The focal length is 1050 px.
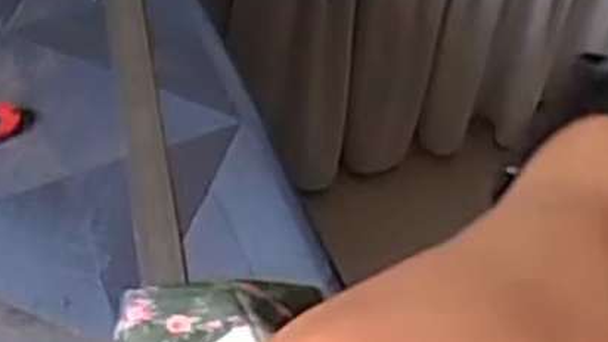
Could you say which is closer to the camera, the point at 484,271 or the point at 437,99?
the point at 484,271

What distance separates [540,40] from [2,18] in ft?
2.861

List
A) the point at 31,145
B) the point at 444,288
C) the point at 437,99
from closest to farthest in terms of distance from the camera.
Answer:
the point at 444,288 < the point at 31,145 < the point at 437,99

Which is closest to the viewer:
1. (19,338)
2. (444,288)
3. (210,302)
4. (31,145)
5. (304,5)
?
(444,288)

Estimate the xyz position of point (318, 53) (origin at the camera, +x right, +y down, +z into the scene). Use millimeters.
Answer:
(17, -148, 1339)

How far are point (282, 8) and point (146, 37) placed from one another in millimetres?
560

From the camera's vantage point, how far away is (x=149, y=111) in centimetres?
68.4

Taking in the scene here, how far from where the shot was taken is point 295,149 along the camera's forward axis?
57.35 inches

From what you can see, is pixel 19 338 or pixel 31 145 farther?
pixel 31 145

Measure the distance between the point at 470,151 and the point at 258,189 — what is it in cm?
91.8

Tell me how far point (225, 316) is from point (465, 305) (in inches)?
6.97

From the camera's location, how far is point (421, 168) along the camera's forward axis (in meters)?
1.527

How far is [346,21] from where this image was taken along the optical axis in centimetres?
130.2

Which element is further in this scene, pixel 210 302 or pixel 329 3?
pixel 329 3

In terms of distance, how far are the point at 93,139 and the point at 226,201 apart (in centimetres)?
10.0

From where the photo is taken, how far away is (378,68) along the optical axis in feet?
4.538

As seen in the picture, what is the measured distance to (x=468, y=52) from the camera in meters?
1.400

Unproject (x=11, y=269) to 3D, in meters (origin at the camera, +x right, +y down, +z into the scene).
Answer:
(-0.176, 0.059, 0.618)

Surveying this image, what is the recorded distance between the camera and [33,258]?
62.3 cm

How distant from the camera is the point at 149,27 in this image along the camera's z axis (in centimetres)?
72.3

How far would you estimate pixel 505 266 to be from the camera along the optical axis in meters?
0.223

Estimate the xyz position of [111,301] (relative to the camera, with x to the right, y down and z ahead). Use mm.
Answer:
(-114, 77, 611)

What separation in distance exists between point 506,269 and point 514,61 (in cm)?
123.7
